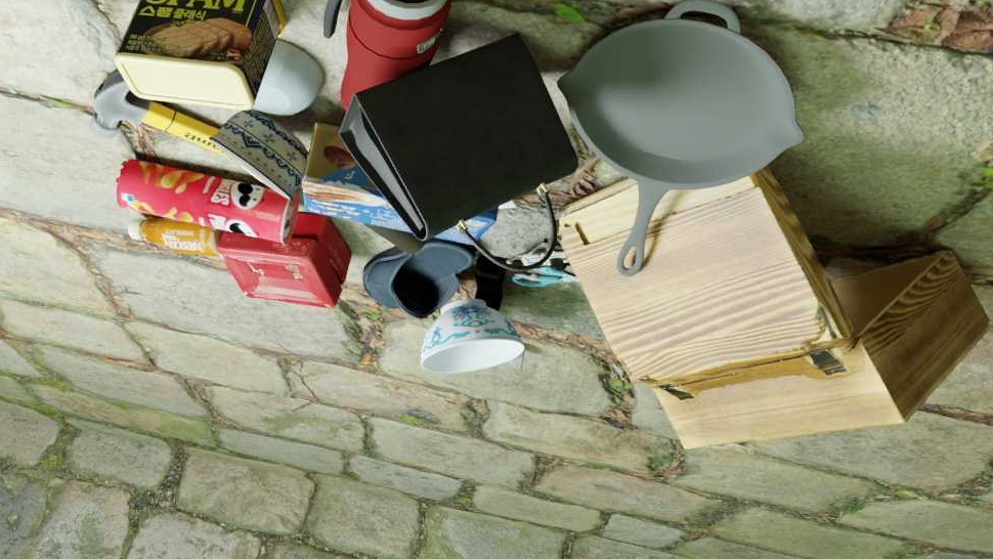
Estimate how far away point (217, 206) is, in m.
1.204
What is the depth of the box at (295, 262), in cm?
132.7
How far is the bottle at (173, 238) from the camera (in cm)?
137.1
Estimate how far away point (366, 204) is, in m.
0.996
